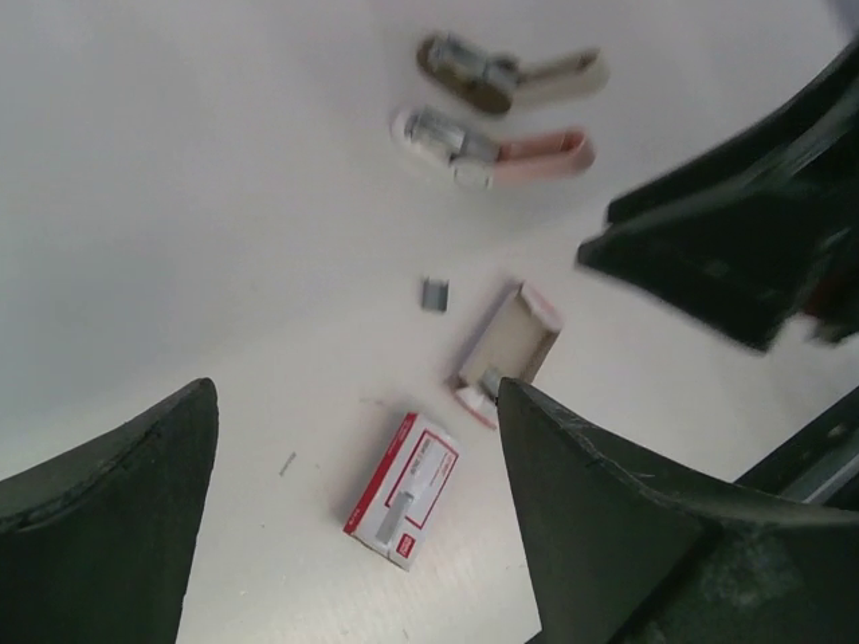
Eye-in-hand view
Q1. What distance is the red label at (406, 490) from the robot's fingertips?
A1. About 14.6 centimetres

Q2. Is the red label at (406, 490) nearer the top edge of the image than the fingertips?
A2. No

